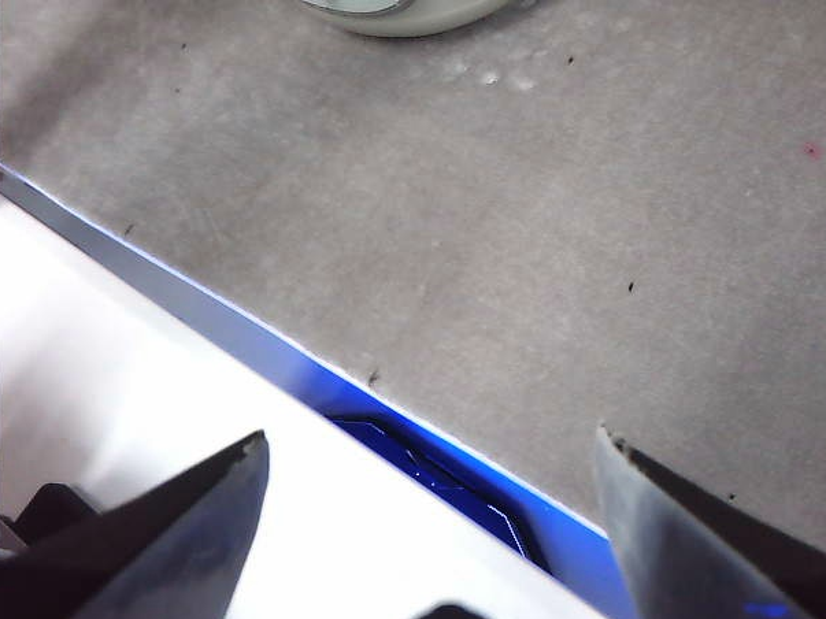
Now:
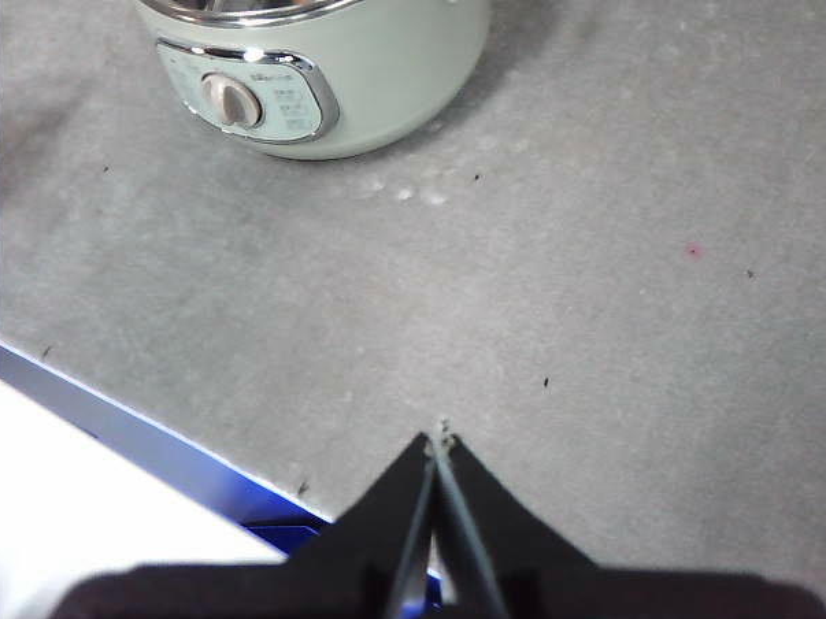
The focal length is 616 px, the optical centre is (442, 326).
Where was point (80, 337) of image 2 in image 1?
[160, 217]
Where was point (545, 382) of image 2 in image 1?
[630, 287]
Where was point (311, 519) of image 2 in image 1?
[380, 408]
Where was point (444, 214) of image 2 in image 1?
[532, 101]
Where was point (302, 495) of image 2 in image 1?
[372, 384]
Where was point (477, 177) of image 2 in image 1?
[571, 60]
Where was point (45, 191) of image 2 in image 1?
[125, 67]
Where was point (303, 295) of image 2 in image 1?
[379, 184]
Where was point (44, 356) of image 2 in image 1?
[126, 235]
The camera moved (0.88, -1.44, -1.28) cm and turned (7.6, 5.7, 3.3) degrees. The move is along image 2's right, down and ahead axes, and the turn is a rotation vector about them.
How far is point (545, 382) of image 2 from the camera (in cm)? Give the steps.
Match in image 1: (630, 287)
Lens distortion: small
Corrected for the turn = (630, 287) rotated by (-7.6, -5.7, -3.3) degrees = (564, 360)
Shift in y = 360 - 382 = -22 px
Pixels from centre = 360 - 326 = 34 px
Depth = (focal length · move down - pixels from centre · move ahead) / shift = (616 · (-1.44) - 34 · (-1.28)) / (-22) = (-887.04 - (-43.52)) / (-22) = -843.52 / (-22) = 38.3 cm
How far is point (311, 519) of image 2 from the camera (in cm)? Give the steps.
Match in image 1: (380, 408)
Lens distortion: small
Corrected for the turn = (380, 408) rotated by (-7.6, -5.7, -3.3) degrees = (322, 501)
Shift in y = 501 - 519 = -18 px
Pixels from centre = 501 - 326 = 175 px
Depth = (focal length · move down - pixels from centre · move ahead) / shift = (616 · (-1.44) - 175 · (-1.28)) / (-18) = (-887.04 - (-224)) / (-18) = -663.04 / (-18) = 36.8 cm
